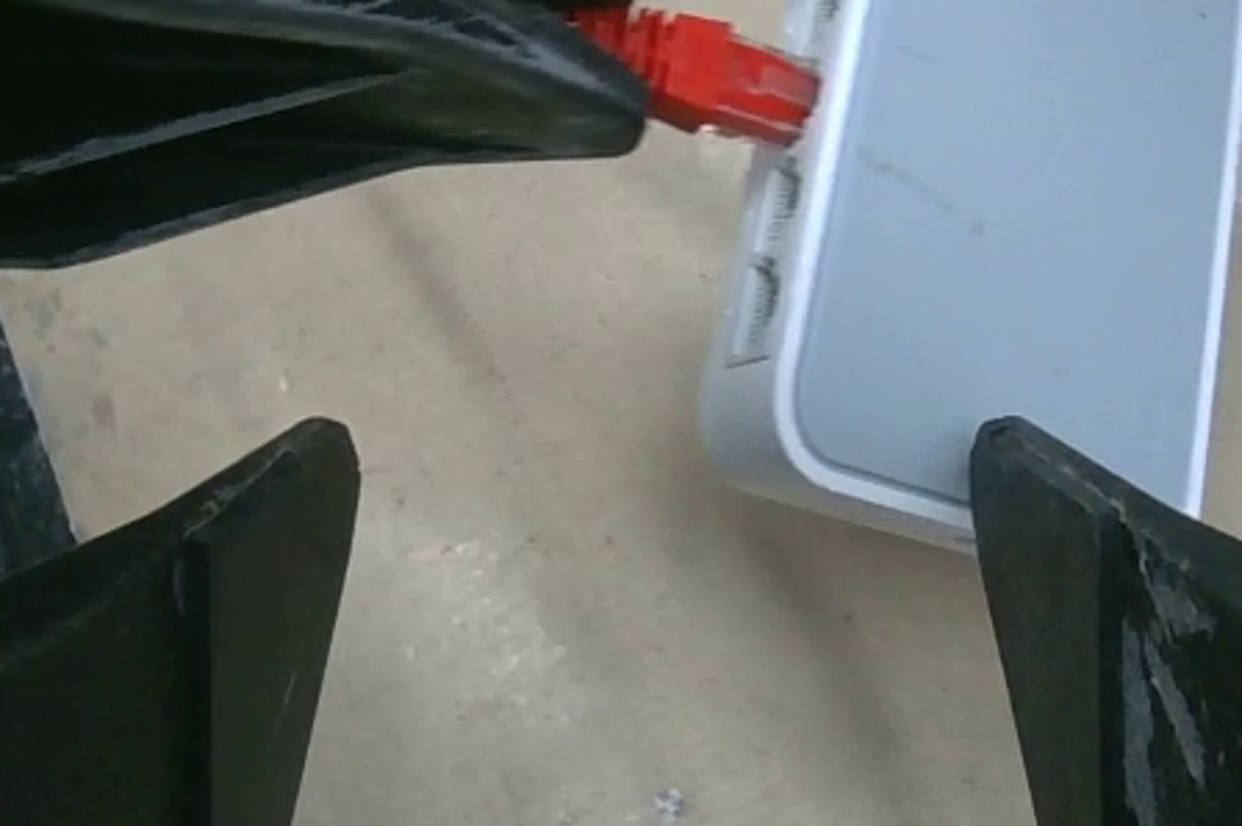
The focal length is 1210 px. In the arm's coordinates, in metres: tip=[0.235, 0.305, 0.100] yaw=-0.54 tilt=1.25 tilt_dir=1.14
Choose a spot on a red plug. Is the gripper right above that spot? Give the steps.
Red plug: pixel (727, 84)
Where the gripper would land: (803, 633)
Offset right in the image ≈ 0.014 m (measured parallel to the ground, though from here the point appears left of the landing spot)
Offset up in the image ≈ 0.053 m
Image right, in the arm's axes = (cos(yaw), sin(yaw)) = (cos(-0.54), sin(-0.54)) = (0.858, -0.514)
Image up, in the arm's axes = (-sin(yaw), cos(yaw)) = (0.514, 0.858)
Move = offset right × image right + offset up × image up = 0.014 × (0.858, -0.514) + 0.053 × (0.514, 0.858) = (0.039, 0.038) m
Target = tip + move = (0.235, 0.305) + (0.039, 0.038) = (0.274, 0.343) m
Length of the move = √(0.039² + 0.038²) = 0.054 m
Lined up (within 0.02 m)? 0.054 ≥ 0.02, so no
